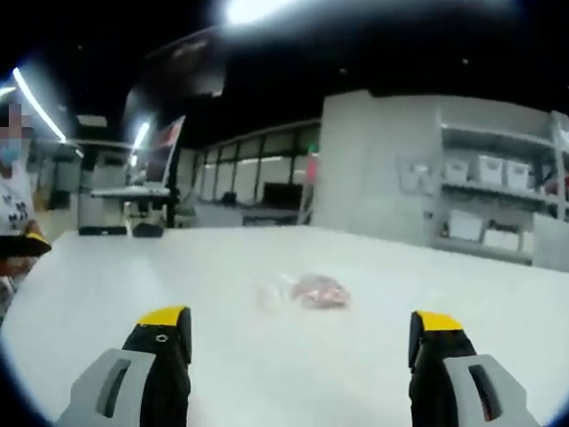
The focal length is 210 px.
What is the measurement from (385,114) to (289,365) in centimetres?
310.9

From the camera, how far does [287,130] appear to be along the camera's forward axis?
4070 millimetres

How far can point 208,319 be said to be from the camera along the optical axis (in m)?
0.205

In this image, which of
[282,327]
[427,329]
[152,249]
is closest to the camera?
[427,329]

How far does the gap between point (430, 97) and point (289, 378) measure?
325.9 cm

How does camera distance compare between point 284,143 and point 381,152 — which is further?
point 284,143

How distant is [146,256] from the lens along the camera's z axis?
0.354 meters

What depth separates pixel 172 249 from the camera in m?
0.434

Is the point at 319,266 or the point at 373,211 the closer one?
the point at 319,266

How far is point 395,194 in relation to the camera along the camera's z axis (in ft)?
7.864

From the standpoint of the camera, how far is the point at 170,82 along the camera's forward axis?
565mm

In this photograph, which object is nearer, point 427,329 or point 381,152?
point 427,329

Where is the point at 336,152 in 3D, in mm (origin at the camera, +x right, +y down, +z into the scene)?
(736, -865, 2794)

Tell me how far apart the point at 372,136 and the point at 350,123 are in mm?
371

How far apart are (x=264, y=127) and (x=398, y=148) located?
2.968m

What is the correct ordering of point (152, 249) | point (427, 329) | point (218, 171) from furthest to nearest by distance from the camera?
1. point (218, 171)
2. point (152, 249)
3. point (427, 329)

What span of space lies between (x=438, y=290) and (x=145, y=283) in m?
0.535

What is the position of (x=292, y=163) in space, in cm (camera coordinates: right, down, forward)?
(15.9, -97.5, 397.2)

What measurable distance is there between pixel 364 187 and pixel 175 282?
2.689 m

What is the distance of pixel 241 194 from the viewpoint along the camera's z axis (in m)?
4.715

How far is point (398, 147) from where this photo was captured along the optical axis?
236.3 cm

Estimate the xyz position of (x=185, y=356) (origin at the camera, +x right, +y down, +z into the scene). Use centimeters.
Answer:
(-4.8, 6.6, 7.2)

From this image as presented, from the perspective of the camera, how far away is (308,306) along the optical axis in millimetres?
267
